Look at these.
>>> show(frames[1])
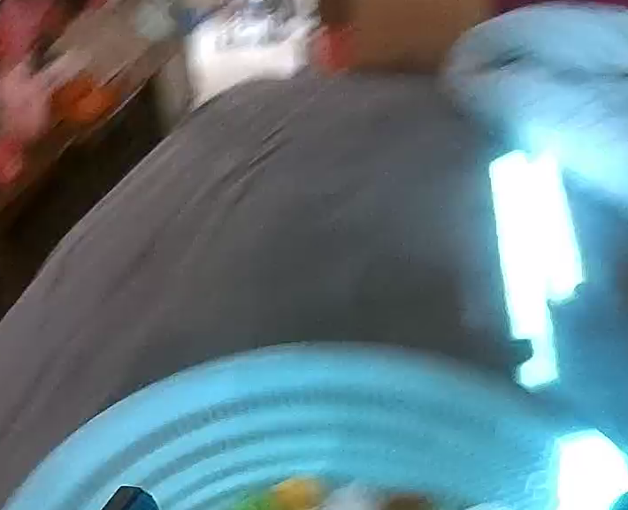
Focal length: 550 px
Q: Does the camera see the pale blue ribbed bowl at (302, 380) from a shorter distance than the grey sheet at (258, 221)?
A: Yes.
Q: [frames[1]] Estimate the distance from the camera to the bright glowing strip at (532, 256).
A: 611 millimetres.
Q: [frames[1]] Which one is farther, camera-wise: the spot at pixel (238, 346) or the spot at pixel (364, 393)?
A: The spot at pixel (238, 346).
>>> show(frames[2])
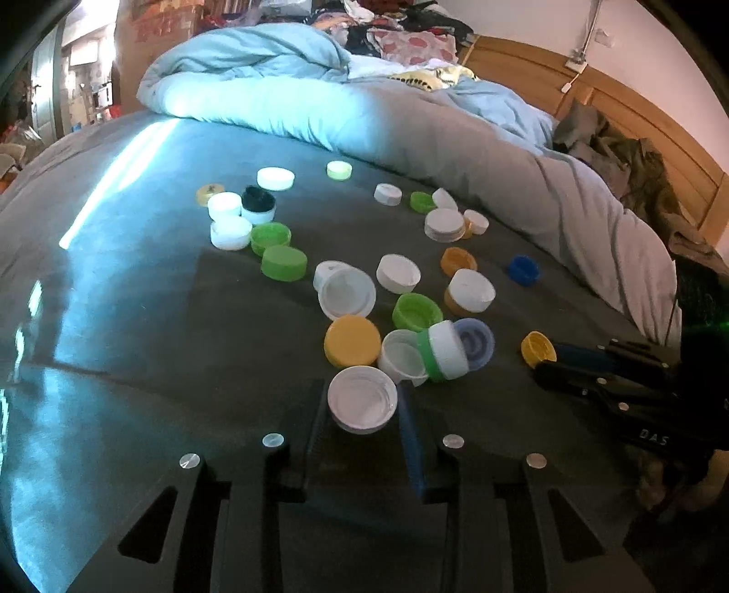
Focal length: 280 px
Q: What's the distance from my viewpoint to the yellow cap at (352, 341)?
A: 141 millimetres.
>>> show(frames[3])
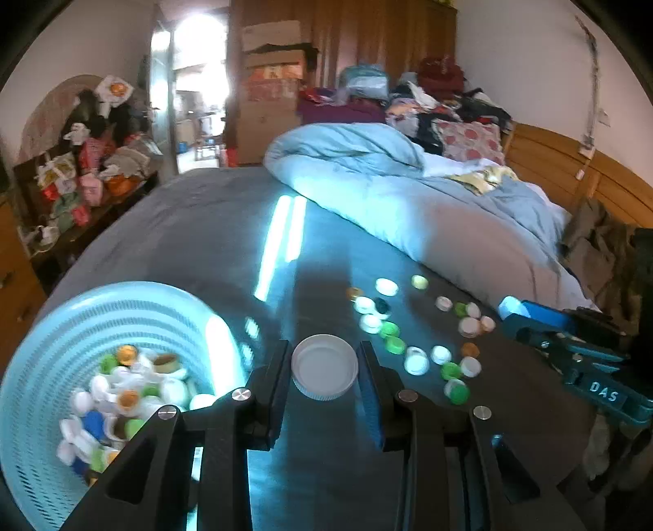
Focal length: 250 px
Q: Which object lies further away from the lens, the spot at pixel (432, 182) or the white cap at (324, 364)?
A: The spot at pixel (432, 182).
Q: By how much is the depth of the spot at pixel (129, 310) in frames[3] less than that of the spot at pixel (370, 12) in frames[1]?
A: 1316 millimetres.
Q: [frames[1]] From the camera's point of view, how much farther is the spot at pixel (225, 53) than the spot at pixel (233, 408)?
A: 3784 millimetres.
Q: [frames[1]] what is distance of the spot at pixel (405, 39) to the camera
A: 1587 millimetres.
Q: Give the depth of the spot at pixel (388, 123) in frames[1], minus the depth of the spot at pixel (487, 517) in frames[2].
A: 939 millimetres.
